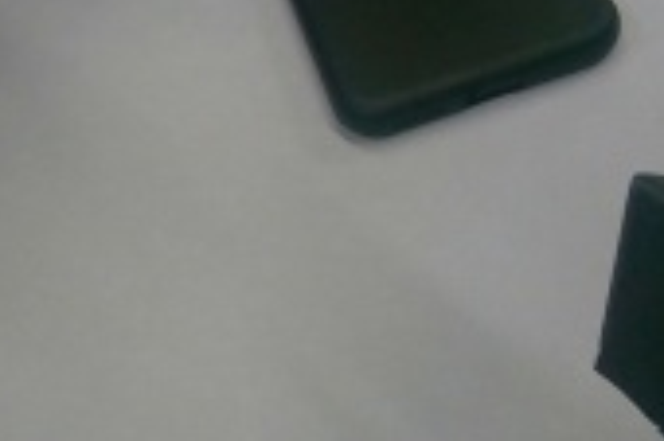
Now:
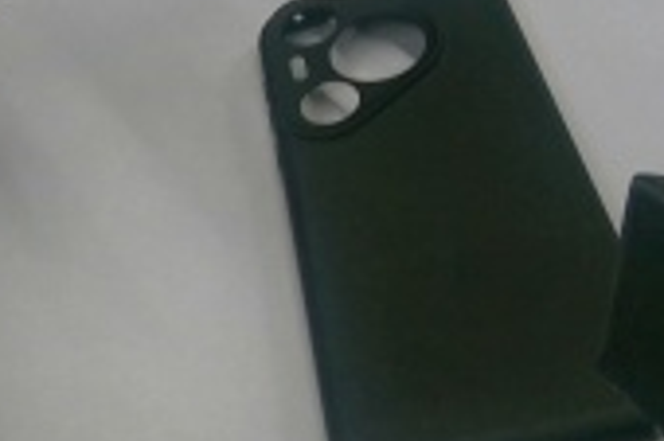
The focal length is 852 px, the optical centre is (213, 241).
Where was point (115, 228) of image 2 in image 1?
[122, 6]
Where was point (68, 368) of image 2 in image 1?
[97, 109]
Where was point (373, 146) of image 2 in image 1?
out of view
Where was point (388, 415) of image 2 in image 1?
[378, 73]
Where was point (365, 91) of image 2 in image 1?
out of view
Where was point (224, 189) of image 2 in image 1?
out of view
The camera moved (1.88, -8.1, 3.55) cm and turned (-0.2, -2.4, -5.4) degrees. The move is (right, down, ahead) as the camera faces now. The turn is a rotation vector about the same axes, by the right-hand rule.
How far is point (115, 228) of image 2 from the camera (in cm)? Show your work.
Same point in image 1: (122, 6)
Lens distortion: small
Without the rotation = (122, 6) rotated by (0.2, 2.4, 5.4) degrees = (180, -2)
Disparity in y = -2 - 228 = -230 px
Pixels from centre = -2 - 241 = -243 px
Depth = (focal length * move down - pixels from centre * move ahead) / disparity = (852 * (-8.1) - (-243) * 3.55) / (-230) = (-6901.2 - (-862.65)) / (-230) = -6038.55 / (-230) = 26.3 cm
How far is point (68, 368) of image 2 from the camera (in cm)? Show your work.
Same point in image 1: (97, 109)
Lens distortion: small
Without the rotation = (97, 109) rotated by (0.2, 2.4, 5.4) degrees = (146, 98)
Disparity in y = 98 - 368 = -270 px
Pixels from centre = 98 - 241 = -143 px
Depth = (focal length * move down - pixels from centre * move ahead) / disparity = (852 * (-8.1) - (-143) * 3.55) / (-270) = (-6901.2 - (-507.65)) / (-270) = -6393.55 / (-270) = 23.7 cm
